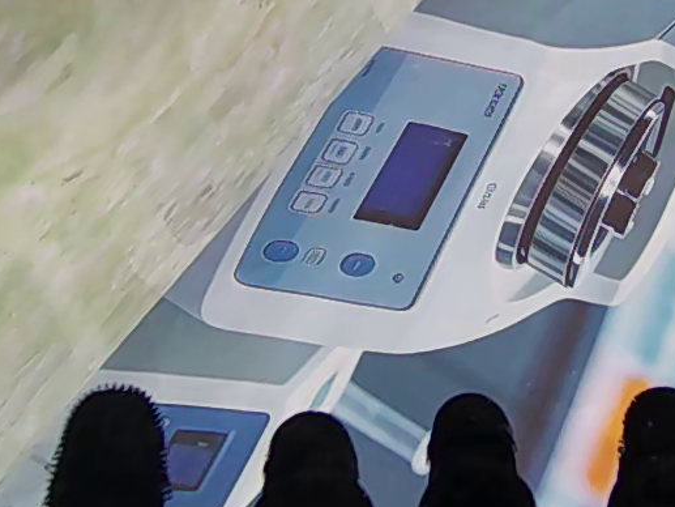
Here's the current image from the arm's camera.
Q: Say the depth of the spot at [243, 306]. (Unit: millimeters) Just the number.
A: 658
Q: Say the depth of the spot at [256, 63]. (Unit: millimeters) Just the number.
A: 410
Q: Say the depth of the spot at [451, 17]. (Unit: millimeters) Just the number.
A: 818
Q: Say the depth of the spot at [268, 221]. (Unit: millimeters) Just the number.
A: 691
Q: Say the depth of the spot at [297, 369]. (Unit: millimeters) Just the number.
A: 639
Q: Say the depth of the spot at [358, 318]. (Unit: millimeters) Just the number.
A: 660
Q: If I'm looking through this camera, how far away is the spot at [183, 407]? (Unit: millimeters) Just the number.
A: 622
